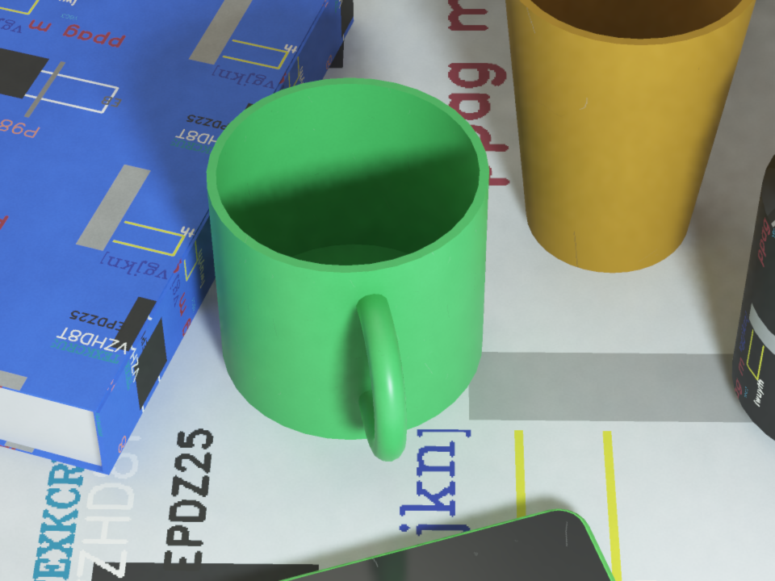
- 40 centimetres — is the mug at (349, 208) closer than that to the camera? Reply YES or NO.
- NO
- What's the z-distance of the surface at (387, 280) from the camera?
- 64.8 centimetres
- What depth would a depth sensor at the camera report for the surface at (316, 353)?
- 67.1 centimetres
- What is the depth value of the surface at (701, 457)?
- 69.4 centimetres
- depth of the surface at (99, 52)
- 78.6 centimetres
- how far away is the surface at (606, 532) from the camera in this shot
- 67.4 centimetres
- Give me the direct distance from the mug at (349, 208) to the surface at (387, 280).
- 10.0 centimetres
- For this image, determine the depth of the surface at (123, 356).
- 68.3 centimetres
